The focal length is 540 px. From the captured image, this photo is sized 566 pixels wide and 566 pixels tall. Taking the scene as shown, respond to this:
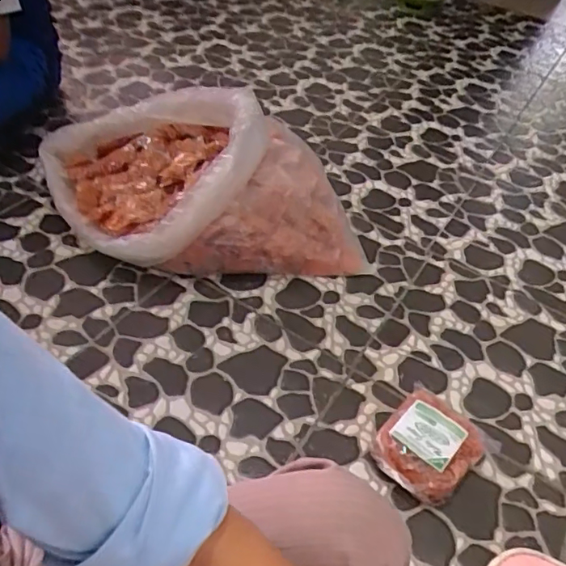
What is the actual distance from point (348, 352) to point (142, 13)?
107.9 centimetres

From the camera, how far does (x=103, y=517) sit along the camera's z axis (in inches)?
10.71

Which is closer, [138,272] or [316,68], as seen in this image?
[138,272]

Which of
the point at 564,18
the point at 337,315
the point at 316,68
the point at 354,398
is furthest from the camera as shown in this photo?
the point at 564,18

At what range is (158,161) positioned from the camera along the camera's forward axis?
1042 millimetres

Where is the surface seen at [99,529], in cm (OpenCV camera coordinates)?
(-9.3, 12.5, 27.3)

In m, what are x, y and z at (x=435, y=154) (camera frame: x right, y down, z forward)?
(0.395, -0.332, 1.393)

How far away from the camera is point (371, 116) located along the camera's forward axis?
1.411 meters

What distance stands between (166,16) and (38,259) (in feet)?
2.706

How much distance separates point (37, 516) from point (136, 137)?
927 millimetres

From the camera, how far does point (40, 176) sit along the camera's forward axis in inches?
41.94

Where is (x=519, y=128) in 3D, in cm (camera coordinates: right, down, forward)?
(67.0, -43.9, 152.4)

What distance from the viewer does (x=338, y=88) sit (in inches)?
56.77

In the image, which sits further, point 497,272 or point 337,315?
point 497,272

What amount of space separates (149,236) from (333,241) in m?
0.354

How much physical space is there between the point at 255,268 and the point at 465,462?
48.9 cm

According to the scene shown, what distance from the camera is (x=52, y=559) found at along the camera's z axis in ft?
0.961

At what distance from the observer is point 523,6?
2.013 m

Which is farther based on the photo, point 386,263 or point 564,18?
point 564,18

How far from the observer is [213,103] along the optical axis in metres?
1.041

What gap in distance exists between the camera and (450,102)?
1.544 meters

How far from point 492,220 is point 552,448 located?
568 mm

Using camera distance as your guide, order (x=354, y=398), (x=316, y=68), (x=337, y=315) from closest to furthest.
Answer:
1. (x=354, y=398)
2. (x=337, y=315)
3. (x=316, y=68)
